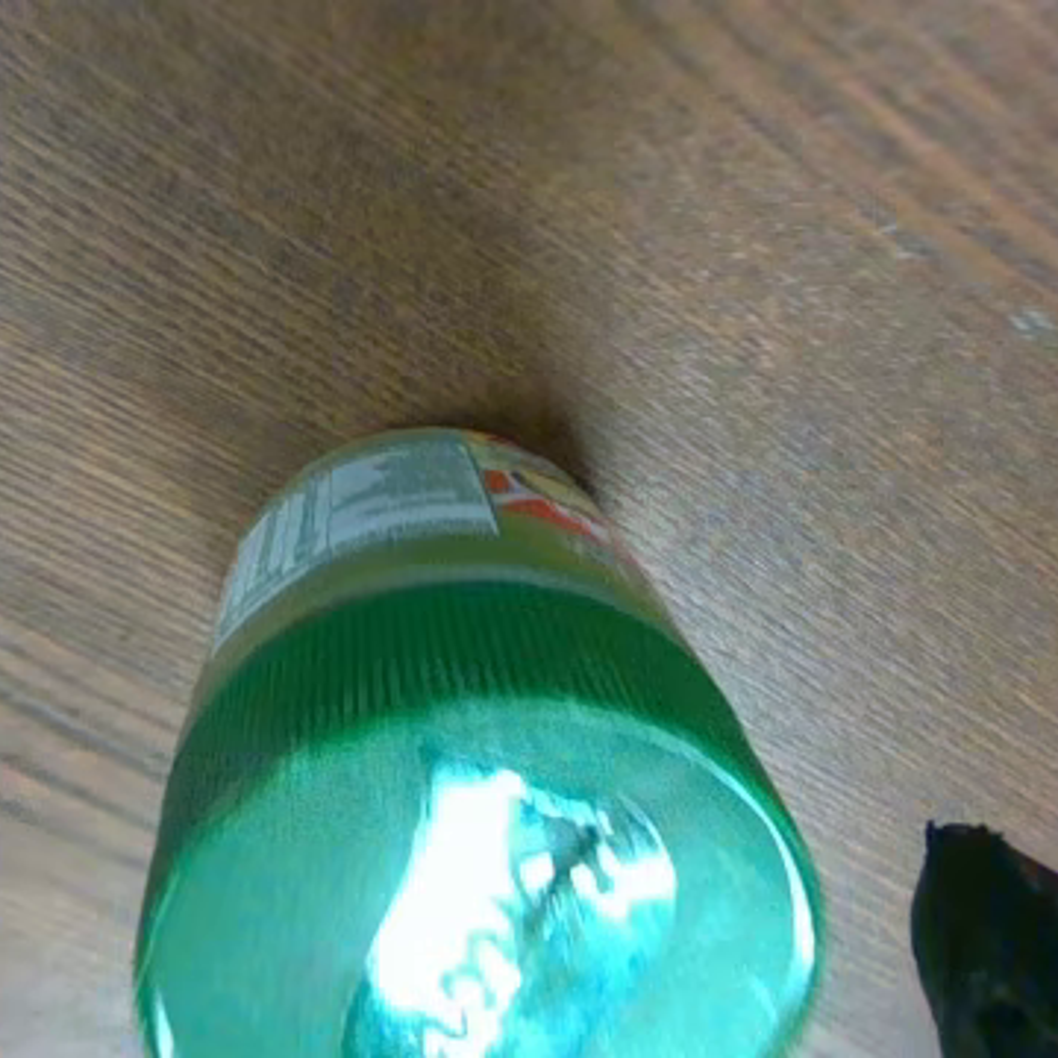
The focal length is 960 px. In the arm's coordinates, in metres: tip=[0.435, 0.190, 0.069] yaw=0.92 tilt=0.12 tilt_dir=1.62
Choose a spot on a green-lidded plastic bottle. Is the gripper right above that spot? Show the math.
Green-lidded plastic bottle: pixel (480, 865)
Where the gripper would land: (415, 875)
Offset right in the picture ≈ 0.005 m
Offset up in the picture ≈ 0.005 m
Picture right, in the arm's axes = (cos(yaw), sin(yaw)) = (cos(0.92), sin(0.92)) = (0.606, 0.796)
Picture up, in the arm's axes = (-sin(yaw), cos(yaw)) = (-0.796, 0.606)
Move = offset right * picture right + offset up * picture up = 0.005 * (0.606, 0.796) + 0.005 * (-0.796, 0.606) = (-0.001, 0.007) m
Goal = tip + move = (0.435, 0.190) + (-0.001, 0.007) = (0.434, 0.197) m
Length of the move = sqrt((-0.001)^2 + 0.007^2) = 0.007 m
Lined up (within 0.02 m)? 0.007 < 0.02, so yes
